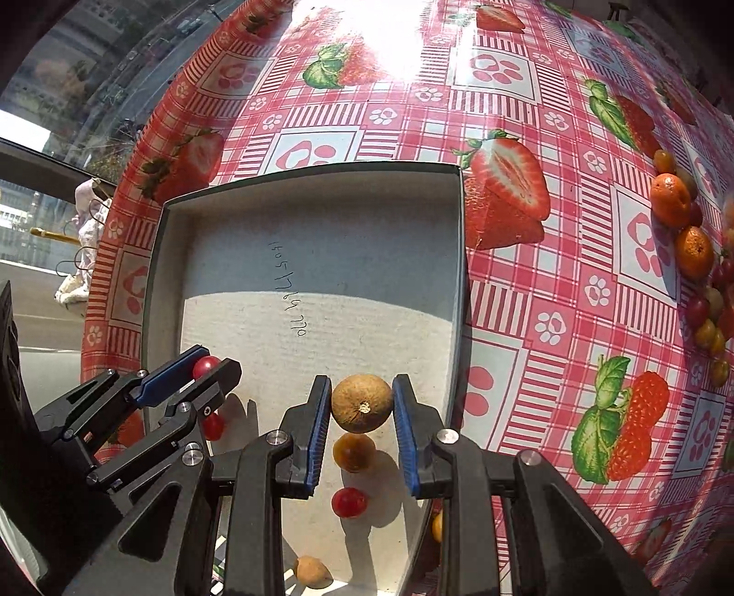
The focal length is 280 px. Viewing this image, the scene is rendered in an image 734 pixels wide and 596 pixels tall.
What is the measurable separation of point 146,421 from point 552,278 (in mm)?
290

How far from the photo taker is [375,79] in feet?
0.542

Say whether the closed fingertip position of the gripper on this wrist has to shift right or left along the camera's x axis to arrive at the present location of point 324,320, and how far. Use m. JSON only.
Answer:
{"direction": "left", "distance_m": 0.021}

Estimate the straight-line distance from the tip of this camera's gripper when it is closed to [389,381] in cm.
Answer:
2.0

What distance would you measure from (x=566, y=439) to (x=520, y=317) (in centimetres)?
7.8

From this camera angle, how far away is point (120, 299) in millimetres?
179

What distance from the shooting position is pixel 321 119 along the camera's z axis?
0.174 metres

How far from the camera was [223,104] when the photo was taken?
196 millimetres

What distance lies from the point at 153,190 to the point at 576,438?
36.3 centimetres

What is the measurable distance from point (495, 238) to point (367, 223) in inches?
2.79

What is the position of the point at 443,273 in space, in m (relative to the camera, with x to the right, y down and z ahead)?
(0.043, -0.021, 0.139)

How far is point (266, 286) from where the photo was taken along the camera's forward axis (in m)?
0.166

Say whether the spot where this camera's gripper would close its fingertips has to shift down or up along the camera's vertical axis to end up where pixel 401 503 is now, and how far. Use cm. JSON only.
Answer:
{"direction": "down", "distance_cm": 7.4}

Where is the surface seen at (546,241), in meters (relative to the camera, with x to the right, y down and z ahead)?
(0.103, -0.040, 0.129)

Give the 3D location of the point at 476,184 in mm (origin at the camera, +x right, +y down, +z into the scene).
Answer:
(67, -74, 141)

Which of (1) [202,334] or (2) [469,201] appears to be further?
(1) [202,334]

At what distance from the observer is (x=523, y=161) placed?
0.133m

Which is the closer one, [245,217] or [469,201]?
[469,201]

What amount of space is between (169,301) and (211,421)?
0.323 ft

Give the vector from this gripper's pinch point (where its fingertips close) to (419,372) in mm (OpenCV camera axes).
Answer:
(29, -6, 10)

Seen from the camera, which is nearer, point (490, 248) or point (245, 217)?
point (490, 248)

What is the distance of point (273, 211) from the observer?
16.6 centimetres

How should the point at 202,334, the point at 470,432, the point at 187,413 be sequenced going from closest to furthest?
the point at 187,413 < the point at 470,432 < the point at 202,334

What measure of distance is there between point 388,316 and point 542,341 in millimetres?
85

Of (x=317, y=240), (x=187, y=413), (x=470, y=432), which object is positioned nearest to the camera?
(x=187, y=413)

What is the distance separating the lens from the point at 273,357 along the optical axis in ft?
0.530

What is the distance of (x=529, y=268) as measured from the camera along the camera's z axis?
13.1 centimetres
